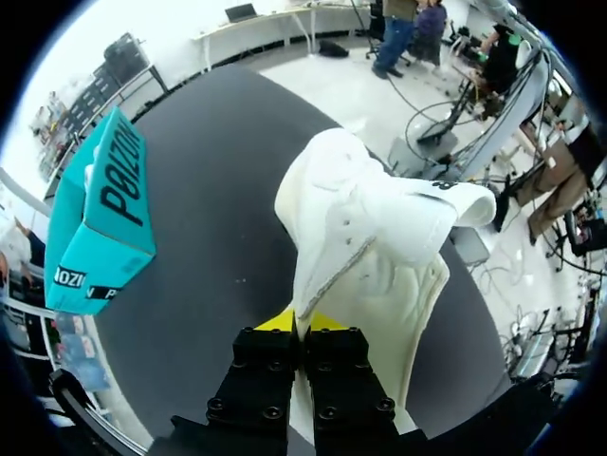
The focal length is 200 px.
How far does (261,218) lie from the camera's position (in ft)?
0.924

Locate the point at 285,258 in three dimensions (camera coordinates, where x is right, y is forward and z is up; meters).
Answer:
(-0.022, 0.260, -0.034)

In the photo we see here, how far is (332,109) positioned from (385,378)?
5.910ft

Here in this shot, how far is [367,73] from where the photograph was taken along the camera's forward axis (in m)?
1.732

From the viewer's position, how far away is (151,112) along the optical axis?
0.461 metres

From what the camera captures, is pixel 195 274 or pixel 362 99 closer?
pixel 195 274

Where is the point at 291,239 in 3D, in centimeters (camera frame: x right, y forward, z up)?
(-1.5, 26.7, -0.9)

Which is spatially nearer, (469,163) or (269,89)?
(269,89)

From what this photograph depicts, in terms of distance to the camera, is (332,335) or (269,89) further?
(269,89)

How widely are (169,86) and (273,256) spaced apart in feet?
10.156

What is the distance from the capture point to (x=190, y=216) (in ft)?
0.965

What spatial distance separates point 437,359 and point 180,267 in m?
0.407

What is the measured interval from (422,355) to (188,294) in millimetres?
345

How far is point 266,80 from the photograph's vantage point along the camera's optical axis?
1.396 feet

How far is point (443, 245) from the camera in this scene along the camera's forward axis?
0.808 ft

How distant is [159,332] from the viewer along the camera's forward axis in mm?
233

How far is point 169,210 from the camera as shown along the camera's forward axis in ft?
0.993

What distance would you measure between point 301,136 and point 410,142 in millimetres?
780

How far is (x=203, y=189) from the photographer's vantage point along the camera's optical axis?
0.309m

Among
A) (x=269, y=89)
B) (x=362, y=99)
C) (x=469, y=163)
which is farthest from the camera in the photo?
(x=362, y=99)

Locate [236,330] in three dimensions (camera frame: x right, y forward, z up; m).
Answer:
(-0.087, 0.232, -0.128)

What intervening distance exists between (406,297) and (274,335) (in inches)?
4.86

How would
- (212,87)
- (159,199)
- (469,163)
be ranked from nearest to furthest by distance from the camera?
(159,199)
(212,87)
(469,163)
